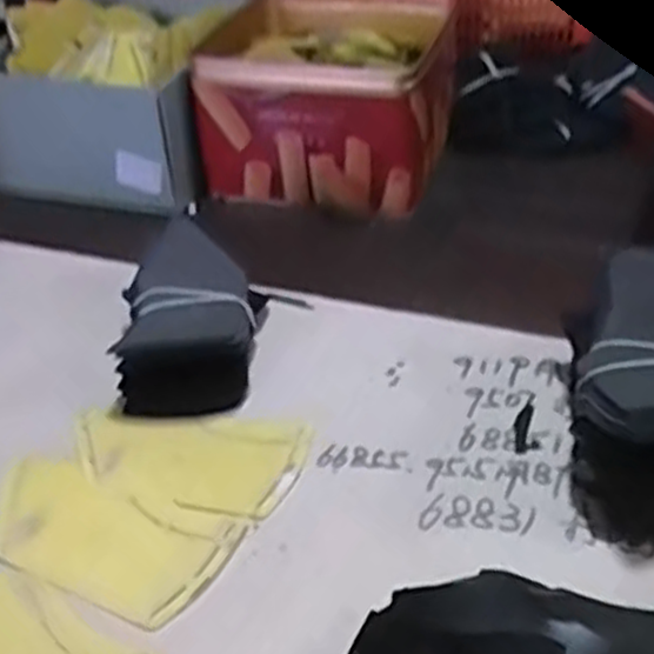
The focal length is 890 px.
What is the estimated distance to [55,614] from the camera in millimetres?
430

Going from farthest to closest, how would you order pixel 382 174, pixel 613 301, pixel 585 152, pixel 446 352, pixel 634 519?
pixel 585 152
pixel 382 174
pixel 446 352
pixel 613 301
pixel 634 519

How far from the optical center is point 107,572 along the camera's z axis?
451 millimetres

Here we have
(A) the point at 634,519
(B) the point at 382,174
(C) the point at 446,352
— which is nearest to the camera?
(A) the point at 634,519

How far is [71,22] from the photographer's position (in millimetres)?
794

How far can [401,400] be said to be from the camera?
0.538 meters

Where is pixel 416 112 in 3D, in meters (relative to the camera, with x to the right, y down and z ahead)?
(0.069, -0.164, 0.688)

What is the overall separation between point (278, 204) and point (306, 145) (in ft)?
0.216

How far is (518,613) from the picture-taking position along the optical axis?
38.9 centimetres

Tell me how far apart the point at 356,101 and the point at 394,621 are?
1.334 feet

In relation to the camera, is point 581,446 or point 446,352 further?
point 446,352

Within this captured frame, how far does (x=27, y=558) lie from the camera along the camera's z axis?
18.19 inches

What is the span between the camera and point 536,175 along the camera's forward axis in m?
0.757

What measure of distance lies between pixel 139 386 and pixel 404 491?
17.1 centimetres

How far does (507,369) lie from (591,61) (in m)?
0.412

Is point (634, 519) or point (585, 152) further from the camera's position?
point (585, 152)

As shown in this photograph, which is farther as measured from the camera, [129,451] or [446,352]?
[446,352]

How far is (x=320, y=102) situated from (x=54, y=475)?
34.4cm

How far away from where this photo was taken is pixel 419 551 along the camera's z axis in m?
0.445

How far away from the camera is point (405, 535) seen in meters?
0.455

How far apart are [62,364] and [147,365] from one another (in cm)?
8.7

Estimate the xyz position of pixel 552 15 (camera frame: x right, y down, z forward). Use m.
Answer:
(0.220, -0.304, 0.881)

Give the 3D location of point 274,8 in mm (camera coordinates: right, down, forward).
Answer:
(-46, -284, 814)
